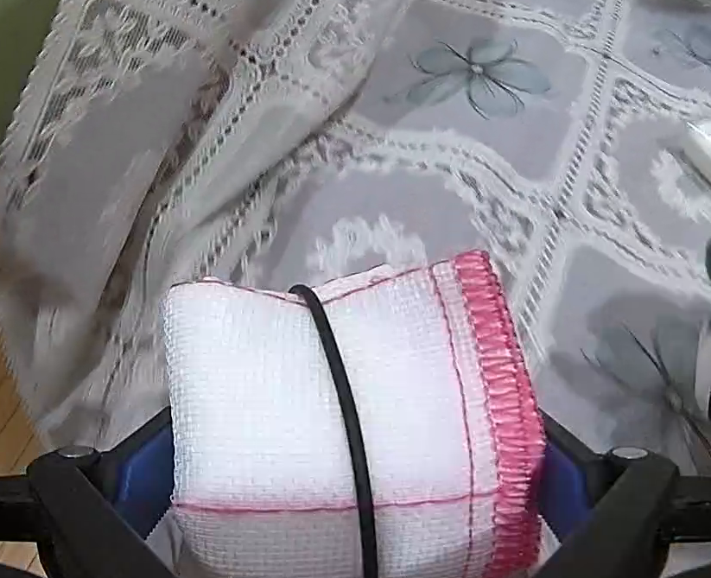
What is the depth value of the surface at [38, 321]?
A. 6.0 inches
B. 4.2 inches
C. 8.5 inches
C

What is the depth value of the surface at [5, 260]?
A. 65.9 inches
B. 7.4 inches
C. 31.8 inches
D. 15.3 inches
B

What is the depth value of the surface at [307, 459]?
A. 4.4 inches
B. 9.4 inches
A

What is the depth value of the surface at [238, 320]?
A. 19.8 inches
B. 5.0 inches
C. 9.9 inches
B

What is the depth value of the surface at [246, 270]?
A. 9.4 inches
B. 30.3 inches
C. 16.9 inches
A

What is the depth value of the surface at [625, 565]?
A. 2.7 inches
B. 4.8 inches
A

